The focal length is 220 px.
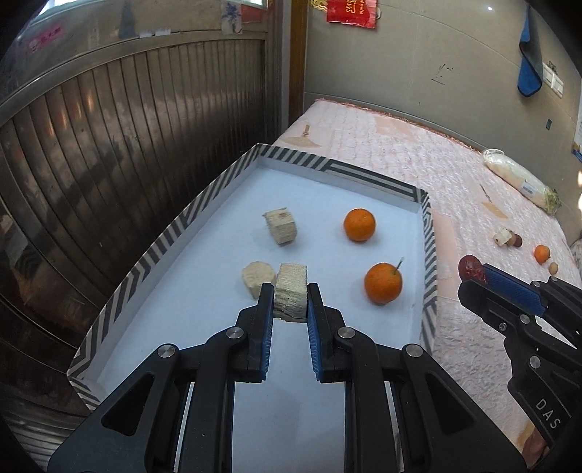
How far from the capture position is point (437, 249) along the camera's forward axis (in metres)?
0.213

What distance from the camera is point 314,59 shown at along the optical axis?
1.944ft

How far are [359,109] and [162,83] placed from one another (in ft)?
1.656

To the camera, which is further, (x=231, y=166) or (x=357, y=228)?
(x=231, y=166)

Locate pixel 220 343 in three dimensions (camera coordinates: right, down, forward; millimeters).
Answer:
(-24, 38, 72)

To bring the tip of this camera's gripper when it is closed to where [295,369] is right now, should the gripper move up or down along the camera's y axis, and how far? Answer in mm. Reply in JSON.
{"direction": "down", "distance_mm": 58}

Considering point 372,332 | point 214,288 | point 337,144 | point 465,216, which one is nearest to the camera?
point 372,332

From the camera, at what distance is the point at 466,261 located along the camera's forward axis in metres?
0.105

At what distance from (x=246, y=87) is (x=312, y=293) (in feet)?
1.735

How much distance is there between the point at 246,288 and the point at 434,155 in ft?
1.488

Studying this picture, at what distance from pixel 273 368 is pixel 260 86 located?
62.7cm

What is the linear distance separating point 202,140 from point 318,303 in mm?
394

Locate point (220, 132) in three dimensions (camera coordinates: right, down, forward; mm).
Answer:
(-142, -225, 426)

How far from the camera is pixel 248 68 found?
0.421 m

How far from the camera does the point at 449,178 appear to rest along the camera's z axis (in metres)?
0.324

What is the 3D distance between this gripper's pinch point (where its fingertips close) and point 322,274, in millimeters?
67

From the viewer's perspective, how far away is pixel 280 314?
11.0cm

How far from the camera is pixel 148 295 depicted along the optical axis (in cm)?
16.4

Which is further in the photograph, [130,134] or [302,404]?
[130,134]

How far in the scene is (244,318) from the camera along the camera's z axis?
3.56 inches

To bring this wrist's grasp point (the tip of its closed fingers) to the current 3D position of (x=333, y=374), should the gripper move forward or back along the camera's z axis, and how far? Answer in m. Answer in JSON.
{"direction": "back", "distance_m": 0.064}

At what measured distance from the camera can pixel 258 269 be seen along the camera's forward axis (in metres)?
0.173

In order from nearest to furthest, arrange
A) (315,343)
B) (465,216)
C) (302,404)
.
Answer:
(315,343) < (302,404) < (465,216)

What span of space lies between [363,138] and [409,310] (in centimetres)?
34.9

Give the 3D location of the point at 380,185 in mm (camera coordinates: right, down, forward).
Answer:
(111, -62, 247)

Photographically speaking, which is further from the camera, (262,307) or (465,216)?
(465,216)

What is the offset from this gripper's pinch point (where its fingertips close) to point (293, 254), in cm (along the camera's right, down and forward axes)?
(0.5, -1.9, 7.3)
